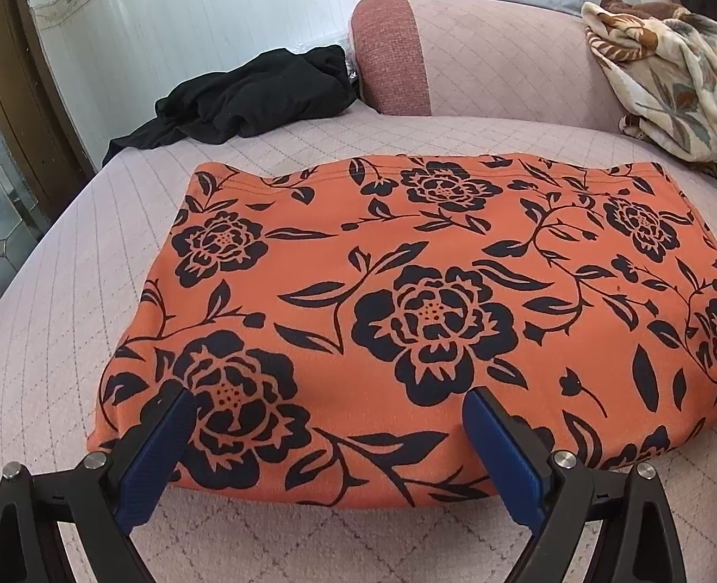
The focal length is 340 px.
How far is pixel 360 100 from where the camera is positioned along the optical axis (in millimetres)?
496

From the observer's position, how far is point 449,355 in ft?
0.438

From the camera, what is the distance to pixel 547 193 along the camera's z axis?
0.712ft

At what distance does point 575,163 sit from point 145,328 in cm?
42.1

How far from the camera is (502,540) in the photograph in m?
0.098

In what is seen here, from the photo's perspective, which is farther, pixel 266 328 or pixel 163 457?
pixel 266 328

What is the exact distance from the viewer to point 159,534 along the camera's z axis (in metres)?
0.104

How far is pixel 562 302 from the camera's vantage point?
145 millimetres

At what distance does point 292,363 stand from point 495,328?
0.088m

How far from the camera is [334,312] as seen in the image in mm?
152

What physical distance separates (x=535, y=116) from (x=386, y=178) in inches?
14.93

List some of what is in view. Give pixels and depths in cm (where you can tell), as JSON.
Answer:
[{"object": "orange cloth", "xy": [416, 303], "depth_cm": 15.2}, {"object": "cream floral blanket", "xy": [677, 80]}, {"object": "black garment", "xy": [253, 96], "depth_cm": 38.5}, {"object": "pink bolster", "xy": [492, 58], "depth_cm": 39.6}, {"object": "pale quilted bed", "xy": [30, 357]}]

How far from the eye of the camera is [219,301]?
0.164 m

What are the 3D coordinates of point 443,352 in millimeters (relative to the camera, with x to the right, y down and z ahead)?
(35, 25, 135)

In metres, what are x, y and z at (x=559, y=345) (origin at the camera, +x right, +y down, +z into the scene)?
(0.090, 0.023, 0.129)

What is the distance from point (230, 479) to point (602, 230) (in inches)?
10.01

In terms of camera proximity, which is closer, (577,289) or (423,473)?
(423,473)

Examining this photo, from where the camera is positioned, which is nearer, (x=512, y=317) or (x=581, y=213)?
(x=512, y=317)
